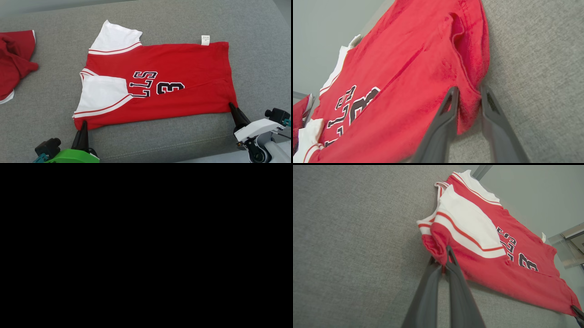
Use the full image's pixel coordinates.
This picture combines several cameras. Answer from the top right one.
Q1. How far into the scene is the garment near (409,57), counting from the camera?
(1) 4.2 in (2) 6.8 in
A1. 2

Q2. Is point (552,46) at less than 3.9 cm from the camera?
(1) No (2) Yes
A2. 1

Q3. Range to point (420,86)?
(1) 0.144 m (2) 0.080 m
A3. 1

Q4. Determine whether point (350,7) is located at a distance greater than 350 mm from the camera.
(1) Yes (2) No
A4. 1

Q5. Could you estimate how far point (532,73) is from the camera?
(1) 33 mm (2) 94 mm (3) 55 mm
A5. 2

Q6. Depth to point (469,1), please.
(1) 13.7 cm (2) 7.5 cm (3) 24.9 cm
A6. 1

